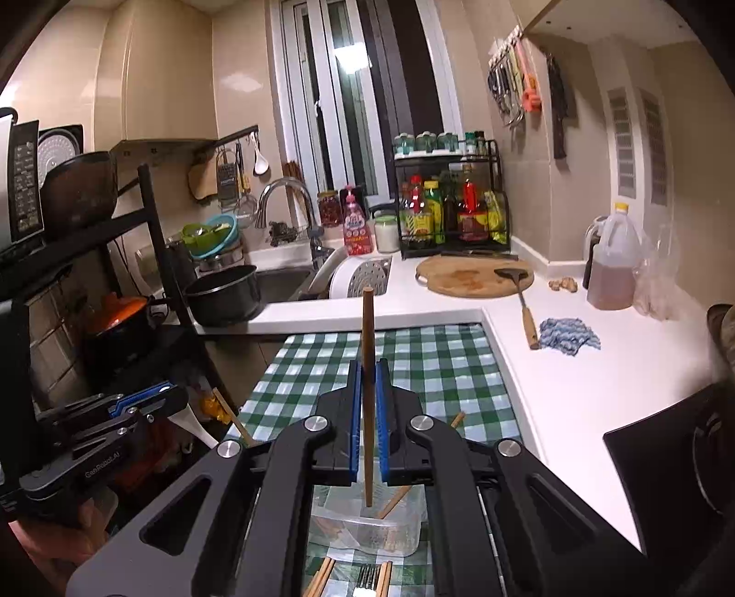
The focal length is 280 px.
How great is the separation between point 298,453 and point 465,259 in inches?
34.16

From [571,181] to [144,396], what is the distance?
2.845 ft

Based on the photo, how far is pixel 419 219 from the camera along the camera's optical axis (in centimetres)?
93.7

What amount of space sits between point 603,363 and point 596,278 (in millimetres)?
249

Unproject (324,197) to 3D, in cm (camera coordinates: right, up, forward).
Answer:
(-18.3, 43.6, 112.6)

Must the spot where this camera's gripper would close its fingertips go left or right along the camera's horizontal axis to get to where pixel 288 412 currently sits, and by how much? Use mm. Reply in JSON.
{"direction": "left", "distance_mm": 143}

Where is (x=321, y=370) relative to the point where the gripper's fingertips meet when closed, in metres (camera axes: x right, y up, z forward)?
(-0.097, -0.109, 0.439)

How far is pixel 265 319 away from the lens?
0.715 meters

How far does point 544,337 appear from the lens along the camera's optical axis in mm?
441

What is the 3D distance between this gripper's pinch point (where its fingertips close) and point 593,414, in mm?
368

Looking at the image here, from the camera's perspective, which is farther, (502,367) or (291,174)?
(291,174)

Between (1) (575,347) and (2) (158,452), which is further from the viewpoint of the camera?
(2) (158,452)

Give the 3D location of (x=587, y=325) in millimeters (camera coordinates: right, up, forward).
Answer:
(461, -53, 457)

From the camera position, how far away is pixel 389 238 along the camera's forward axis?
107.7 cm

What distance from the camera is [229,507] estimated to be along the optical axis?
0.159 feet

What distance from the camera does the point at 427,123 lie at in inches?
39.77

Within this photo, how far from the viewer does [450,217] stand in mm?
973

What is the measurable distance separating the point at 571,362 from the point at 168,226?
146.5 cm

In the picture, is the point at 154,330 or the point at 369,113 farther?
the point at 369,113

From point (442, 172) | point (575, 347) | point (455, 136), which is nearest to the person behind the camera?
point (575, 347)

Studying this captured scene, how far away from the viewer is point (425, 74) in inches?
35.52

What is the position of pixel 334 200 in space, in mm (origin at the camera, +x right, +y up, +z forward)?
(-138, 418, 1130)

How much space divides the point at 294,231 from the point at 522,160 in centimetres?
84.1

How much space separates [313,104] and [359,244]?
721 millimetres

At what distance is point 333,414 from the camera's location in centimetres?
8.7

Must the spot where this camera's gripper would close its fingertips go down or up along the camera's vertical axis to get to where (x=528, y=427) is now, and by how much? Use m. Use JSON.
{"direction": "down", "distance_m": 0.133}

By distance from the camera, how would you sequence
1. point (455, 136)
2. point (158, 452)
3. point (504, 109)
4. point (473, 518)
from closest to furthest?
point (473, 518) → point (158, 452) → point (504, 109) → point (455, 136)
